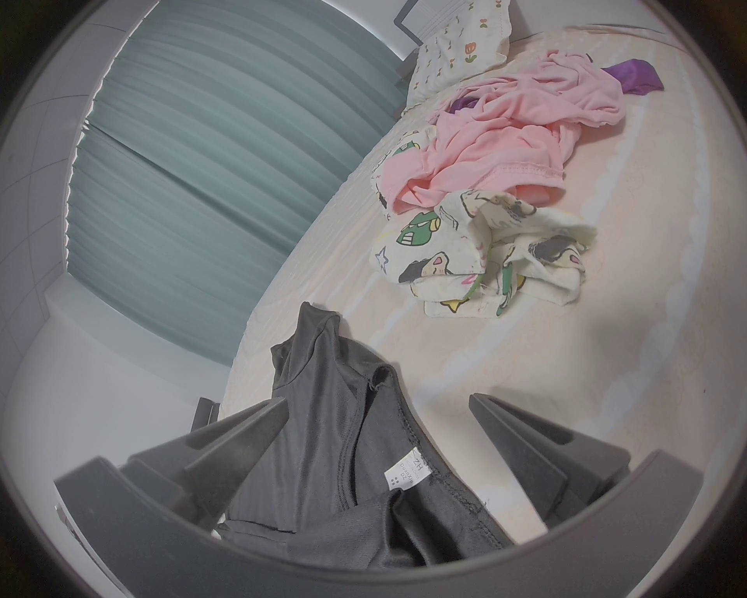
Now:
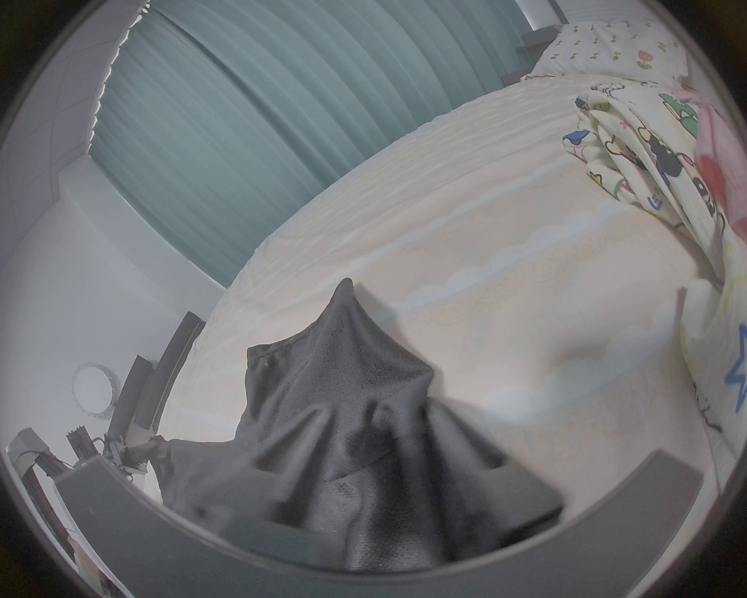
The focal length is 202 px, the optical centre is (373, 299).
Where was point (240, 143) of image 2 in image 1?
[208, 238]
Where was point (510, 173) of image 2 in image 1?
[360, 228]
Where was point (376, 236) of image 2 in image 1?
[315, 282]
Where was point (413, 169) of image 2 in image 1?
[331, 235]
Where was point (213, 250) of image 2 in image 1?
[208, 335]
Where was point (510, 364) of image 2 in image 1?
[344, 304]
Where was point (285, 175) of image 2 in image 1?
[253, 254]
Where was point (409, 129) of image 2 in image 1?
[337, 187]
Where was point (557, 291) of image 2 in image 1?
[357, 276]
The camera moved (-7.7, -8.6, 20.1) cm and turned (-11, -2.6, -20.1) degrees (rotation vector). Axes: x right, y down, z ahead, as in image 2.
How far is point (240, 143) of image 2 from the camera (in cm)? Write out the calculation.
Same point in image 1: (208, 238)
Lens distortion: too large to triangulate
Depth ≈ 95.6 cm
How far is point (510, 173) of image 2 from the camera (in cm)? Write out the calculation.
Same point in image 1: (360, 228)
Lens distortion: too large to triangulate
Depth ≈ 15.0 cm
